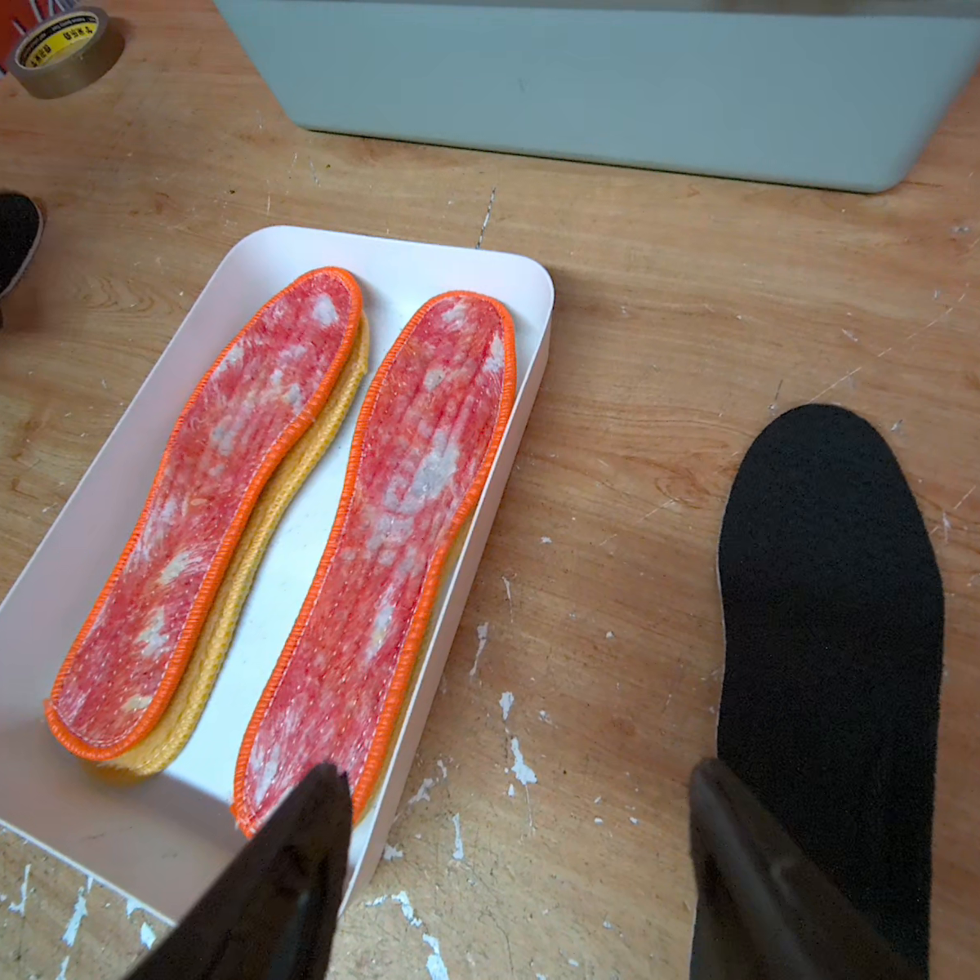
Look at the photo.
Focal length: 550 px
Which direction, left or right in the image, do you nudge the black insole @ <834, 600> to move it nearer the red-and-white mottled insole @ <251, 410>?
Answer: left
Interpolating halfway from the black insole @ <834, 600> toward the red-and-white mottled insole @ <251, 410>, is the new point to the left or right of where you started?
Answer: left
